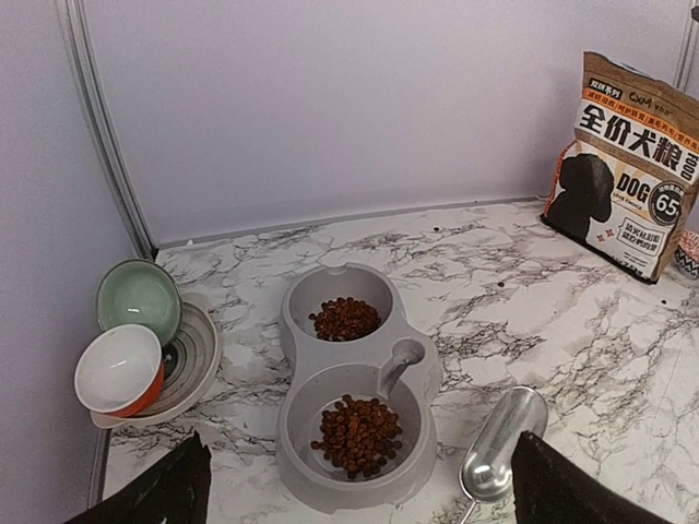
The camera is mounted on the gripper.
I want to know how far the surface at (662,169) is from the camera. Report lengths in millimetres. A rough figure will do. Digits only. 400
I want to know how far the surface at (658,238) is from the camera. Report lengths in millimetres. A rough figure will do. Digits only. 441
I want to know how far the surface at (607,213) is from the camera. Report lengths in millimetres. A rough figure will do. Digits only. 497
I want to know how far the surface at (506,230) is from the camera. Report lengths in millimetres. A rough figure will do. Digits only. 611
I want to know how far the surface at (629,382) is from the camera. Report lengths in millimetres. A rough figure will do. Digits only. 365
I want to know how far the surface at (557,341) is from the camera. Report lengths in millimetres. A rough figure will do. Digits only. 426
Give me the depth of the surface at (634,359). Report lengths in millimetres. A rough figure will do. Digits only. 389
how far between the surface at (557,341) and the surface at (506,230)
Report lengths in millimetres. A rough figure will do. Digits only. 246
